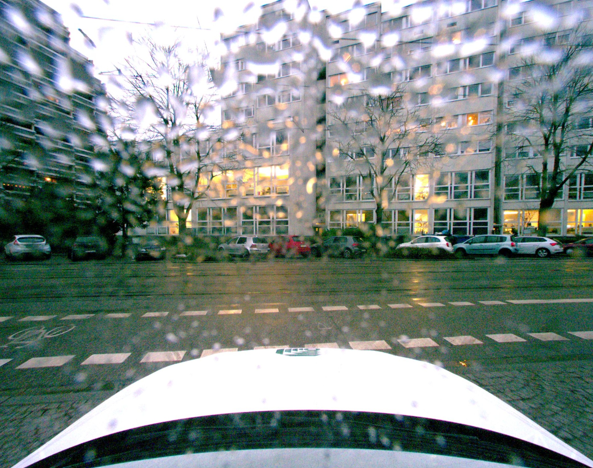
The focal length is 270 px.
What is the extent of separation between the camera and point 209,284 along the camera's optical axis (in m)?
7.99

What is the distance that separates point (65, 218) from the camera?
921 inches

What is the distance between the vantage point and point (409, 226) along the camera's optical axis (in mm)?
29882

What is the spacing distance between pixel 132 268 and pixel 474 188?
3041 cm

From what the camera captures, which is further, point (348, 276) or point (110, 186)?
point (110, 186)

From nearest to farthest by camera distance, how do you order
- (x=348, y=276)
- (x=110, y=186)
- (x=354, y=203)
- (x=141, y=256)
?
(x=348, y=276) → (x=141, y=256) → (x=110, y=186) → (x=354, y=203)

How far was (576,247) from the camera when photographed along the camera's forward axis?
69.1 ft

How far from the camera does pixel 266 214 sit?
3215 cm

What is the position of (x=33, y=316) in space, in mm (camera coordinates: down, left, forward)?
(1556, 5009, 5073)

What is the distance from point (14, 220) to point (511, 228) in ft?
171

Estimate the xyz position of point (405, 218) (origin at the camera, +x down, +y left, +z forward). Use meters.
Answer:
(-1.86, -13.82, 34.63)

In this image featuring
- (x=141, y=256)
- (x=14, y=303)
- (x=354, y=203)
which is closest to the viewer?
(x=14, y=303)

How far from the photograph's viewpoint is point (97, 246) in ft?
52.3

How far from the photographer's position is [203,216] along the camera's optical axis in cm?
3002

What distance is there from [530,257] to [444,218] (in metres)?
15.9

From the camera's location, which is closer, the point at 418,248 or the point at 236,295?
the point at 236,295

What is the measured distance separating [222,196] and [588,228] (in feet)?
127

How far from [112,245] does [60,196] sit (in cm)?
2620

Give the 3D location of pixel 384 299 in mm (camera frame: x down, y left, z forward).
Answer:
(1510, -2051, 6281)

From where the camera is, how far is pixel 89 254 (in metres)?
15.6

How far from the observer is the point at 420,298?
629cm

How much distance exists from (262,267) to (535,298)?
913cm

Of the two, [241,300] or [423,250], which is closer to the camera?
[241,300]
